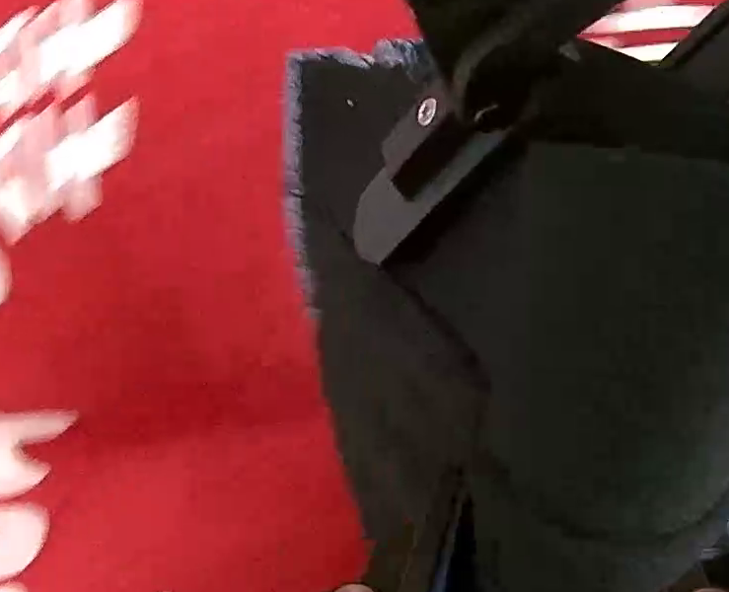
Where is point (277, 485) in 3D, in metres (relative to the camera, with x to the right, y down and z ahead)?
(-0.057, 0.114, 0.360)

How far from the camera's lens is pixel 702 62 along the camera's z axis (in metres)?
0.092

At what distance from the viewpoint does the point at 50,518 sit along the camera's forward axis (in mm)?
376

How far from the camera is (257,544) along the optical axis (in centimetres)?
33.2

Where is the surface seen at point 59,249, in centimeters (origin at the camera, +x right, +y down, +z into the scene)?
(-18.8, -2.9, 33.6)

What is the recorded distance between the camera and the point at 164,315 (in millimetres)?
354

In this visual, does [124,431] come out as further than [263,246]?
Yes

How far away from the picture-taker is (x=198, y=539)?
0.340 meters

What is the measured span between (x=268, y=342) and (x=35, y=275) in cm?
15.9

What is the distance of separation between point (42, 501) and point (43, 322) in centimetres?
13.7

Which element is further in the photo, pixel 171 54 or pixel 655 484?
pixel 171 54

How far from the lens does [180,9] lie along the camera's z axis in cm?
28.4

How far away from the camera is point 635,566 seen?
6.7cm

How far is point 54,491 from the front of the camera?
15.56 inches

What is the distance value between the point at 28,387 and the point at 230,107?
25.4 cm

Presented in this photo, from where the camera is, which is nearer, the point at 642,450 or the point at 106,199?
the point at 642,450

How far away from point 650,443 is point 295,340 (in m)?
0.306

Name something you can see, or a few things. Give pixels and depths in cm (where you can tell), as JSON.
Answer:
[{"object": "red cloth", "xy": [134, 298], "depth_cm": 34.8}, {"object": "pants", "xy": [610, 347]}]
